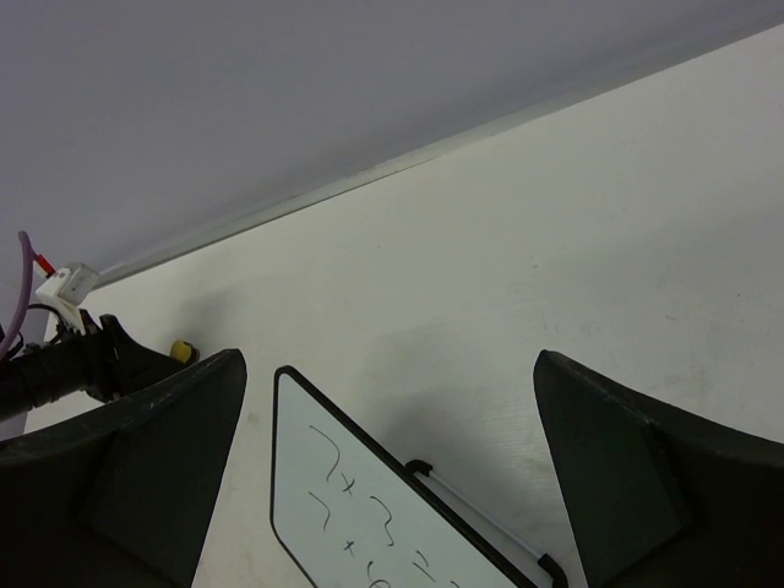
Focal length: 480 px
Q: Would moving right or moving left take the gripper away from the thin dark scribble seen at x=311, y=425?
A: Right.
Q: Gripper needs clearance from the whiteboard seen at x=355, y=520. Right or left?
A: Right.
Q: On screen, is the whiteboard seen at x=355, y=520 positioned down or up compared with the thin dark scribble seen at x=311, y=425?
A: Down.
